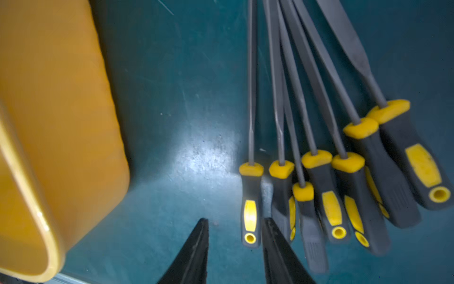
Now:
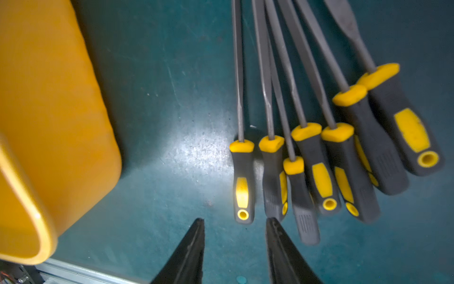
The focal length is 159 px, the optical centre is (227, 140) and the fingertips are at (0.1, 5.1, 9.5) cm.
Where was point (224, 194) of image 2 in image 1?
[230, 215]
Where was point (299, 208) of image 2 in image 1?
[307, 235]
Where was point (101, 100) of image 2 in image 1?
[114, 117]
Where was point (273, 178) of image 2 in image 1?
[282, 203]
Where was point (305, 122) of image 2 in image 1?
[315, 149]
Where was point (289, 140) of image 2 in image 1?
[299, 166]
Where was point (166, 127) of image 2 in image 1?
[176, 145]
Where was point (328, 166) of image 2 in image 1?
[338, 195]
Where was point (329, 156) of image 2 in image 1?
[339, 184]
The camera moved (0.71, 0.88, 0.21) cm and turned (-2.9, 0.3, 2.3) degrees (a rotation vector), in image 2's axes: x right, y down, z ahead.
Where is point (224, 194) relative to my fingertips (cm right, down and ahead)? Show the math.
Same point in image 1: (230, 215)
Lens distortion: small, but non-square pixels can throw off triangulation
Estimated depth ≈ 13.7 cm
Right of the camera ≈ -0.3 cm
Down from the camera ≈ 4.3 cm
From the fingertips = (right, down, depth) - fingertips = (-0.3, 4.3, 13.7) - (0.1, 5.1, 9.5) = (-0.4, -0.8, 4.2) cm
If I closed now, would that point be between the fingertips? no
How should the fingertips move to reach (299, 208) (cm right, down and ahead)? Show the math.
Same point in image 1: (307, 235)
Lens distortion: small, but non-square pixels can throw off triangulation
Estimated depth ≈ 10.4 cm
Right of the camera ≈ 4.7 cm
Down from the camera ≈ 4.1 cm
From the fingertips = (right, down, depth) - fingertips = (4.7, 4.1, 10.4) - (0.1, 5.1, 9.5) = (4.6, -1.0, 0.9) cm
If I closed now, would that point be between the fingertips? maybe
